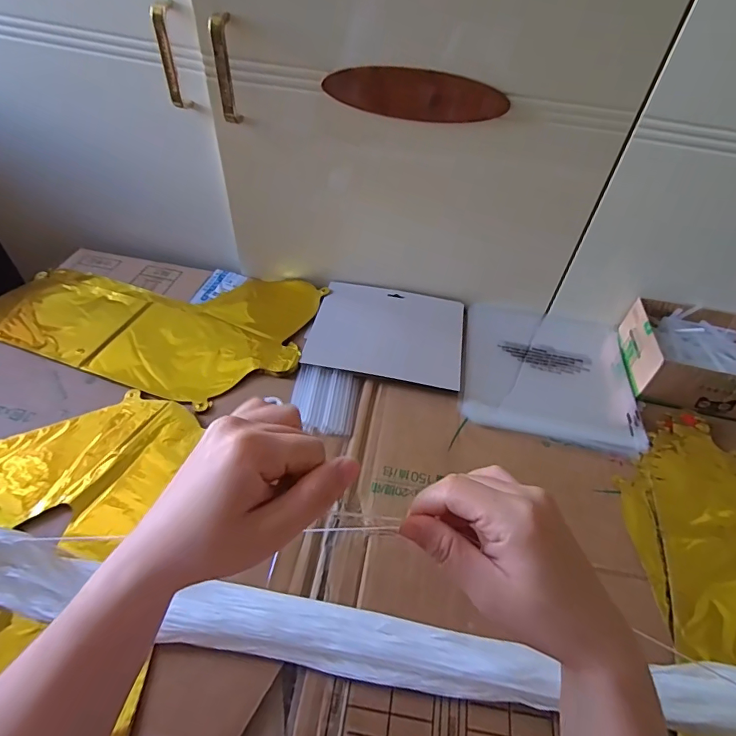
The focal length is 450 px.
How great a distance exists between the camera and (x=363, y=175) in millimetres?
661

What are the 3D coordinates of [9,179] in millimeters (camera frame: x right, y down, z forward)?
(-719, -382, 901)

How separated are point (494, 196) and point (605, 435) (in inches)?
15.26

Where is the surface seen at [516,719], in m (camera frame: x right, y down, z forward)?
(0.113, 0.263, 0.352)

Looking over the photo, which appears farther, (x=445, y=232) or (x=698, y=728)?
(x=445, y=232)

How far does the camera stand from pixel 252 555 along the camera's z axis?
0.212 metres

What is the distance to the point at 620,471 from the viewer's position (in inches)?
19.27

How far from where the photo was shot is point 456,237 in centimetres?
71.0

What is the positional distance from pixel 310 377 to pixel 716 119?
63.2 cm

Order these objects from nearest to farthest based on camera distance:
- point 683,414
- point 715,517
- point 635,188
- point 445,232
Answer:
point 715,517 → point 683,414 → point 635,188 → point 445,232

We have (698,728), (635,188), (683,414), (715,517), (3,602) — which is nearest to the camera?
(698,728)

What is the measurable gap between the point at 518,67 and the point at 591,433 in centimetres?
57.3

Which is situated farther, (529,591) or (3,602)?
(3,602)

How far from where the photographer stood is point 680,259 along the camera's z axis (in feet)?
1.944

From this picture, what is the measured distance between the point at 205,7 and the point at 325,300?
349 mm

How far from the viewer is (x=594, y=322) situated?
0.646m

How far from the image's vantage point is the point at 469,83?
434mm

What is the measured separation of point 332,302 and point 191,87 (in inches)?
11.94

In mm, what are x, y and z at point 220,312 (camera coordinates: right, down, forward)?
(-199, -77, 606)

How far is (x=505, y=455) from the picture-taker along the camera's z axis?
0.492 m

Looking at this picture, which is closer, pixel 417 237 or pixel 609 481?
pixel 609 481

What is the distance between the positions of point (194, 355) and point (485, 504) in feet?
1.429

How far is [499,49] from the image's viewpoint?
65.4 centimetres
